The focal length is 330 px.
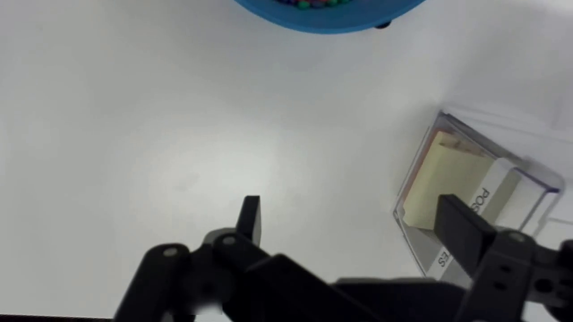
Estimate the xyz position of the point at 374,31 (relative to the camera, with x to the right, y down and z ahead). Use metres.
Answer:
(0.064, -0.099, 0.247)

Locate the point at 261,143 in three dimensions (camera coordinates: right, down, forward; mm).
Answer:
(-24, -17, 287)

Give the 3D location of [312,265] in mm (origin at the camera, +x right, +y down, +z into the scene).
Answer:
(27, 113, 361)

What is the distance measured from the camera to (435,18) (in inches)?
9.63

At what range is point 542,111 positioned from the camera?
0.285 metres

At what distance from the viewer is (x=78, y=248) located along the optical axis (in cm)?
33.3

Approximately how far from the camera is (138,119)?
0.270 metres

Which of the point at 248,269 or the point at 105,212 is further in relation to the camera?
the point at 105,212

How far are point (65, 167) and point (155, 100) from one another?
10.6cm

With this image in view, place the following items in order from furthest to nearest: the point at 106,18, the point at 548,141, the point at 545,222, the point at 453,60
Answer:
the point at 548,141 → the point at 453,60 → the point at 106,18 → the point at 545,222

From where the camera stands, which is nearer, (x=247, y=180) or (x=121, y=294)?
(x=247, y=180)

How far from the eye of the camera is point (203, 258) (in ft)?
0.373

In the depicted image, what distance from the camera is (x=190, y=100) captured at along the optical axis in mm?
265

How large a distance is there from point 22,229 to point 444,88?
408mm

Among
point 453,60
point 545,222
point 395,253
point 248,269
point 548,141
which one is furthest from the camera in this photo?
point 395,253

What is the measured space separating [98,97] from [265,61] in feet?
0.443

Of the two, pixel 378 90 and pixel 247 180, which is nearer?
pixel 378 90

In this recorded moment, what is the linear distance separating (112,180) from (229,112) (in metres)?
0.127

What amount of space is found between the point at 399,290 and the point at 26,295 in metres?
0.431

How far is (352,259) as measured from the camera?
0.359 meters

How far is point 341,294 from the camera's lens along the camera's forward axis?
79 mm

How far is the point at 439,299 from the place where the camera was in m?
0.088

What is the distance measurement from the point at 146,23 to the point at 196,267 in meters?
0.198
